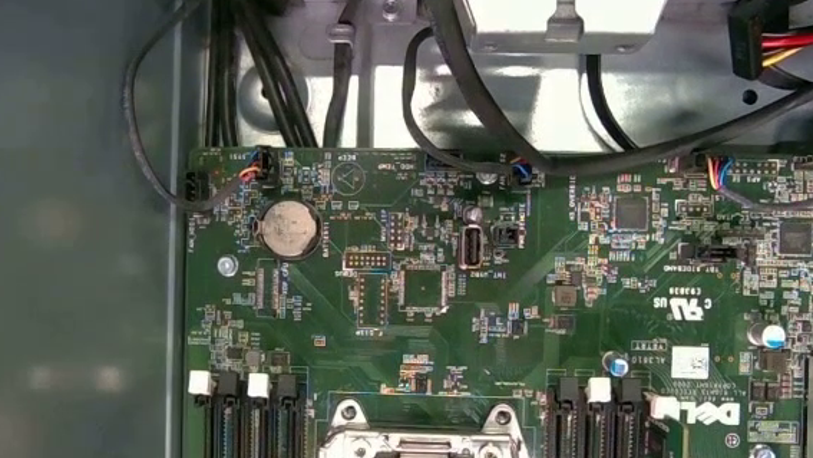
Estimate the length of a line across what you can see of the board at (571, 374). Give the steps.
Actual size ~ 22.4 cm
Endpoints: (186, 368), (805, 378)
Apparent size = sqrt((805 - 186)**2 + (378 - 368)**2) = 619 px
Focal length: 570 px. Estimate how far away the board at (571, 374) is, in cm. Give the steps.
Distance = focal length * actual size / apparent size = 570 * 22.4 / 619 = 20.6 cm
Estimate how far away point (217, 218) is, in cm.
21.1
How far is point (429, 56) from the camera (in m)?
0.220
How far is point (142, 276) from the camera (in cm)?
18.5
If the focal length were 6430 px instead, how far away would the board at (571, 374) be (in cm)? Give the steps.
Distance = focal length * actual size / apparent size = 6430 * 22.4 / 619 = 232.7 cm
